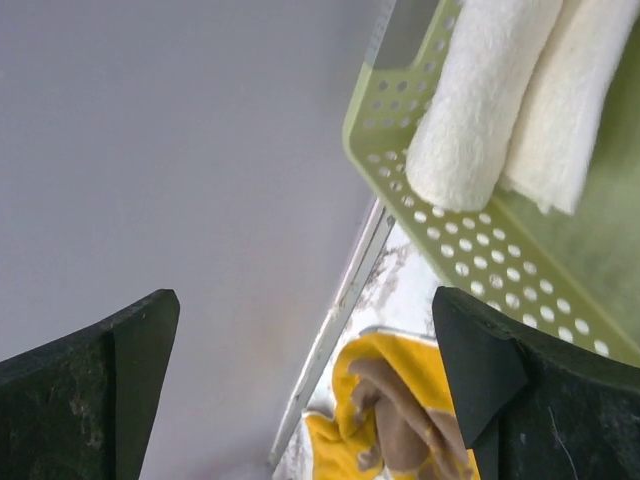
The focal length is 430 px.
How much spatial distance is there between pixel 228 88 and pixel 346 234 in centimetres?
22.5

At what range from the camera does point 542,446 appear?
77 millimetres

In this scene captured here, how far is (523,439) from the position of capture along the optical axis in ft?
0.28

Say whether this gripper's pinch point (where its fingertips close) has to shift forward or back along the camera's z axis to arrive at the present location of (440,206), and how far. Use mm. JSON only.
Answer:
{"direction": "forward", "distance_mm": 122}

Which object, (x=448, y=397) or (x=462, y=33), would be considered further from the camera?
(x=448, y=397)

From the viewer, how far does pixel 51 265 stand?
0.30 meters

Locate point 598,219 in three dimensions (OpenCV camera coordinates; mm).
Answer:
(161, -12, 247)

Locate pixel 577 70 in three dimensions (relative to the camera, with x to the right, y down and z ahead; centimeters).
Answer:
(12.4, -8.1, 20.5)

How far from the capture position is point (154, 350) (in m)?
0.13

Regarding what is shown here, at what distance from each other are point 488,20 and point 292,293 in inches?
13.69

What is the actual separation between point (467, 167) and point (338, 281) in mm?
292

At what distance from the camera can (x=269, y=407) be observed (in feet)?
2.37

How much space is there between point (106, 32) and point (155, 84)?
1.44 inches

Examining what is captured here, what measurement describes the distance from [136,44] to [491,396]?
23.3 cm

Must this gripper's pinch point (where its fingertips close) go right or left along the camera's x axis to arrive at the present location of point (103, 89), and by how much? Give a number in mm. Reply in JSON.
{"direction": "left", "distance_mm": 113}

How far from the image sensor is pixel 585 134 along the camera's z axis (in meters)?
0.21

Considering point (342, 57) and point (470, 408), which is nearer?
point (470, 408)

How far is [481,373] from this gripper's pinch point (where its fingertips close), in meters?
0.06

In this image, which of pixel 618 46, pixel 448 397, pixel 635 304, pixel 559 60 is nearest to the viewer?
pixel 618 46

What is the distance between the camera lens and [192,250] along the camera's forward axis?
360 mm

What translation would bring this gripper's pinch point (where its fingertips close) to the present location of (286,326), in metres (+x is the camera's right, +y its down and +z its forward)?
(-0.037, 0.089, 0.395)

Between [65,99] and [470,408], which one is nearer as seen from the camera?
[470,408]

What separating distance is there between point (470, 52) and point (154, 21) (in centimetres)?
16.4

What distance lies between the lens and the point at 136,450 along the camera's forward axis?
114mm

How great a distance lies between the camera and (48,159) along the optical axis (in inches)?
9.76

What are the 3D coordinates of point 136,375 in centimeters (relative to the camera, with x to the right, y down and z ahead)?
(-4.9, 3.6, 11.5)

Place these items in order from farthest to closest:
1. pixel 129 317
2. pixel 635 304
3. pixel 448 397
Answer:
1. pixel 448 397
2. pixel 635 304
3. pixel 129 317
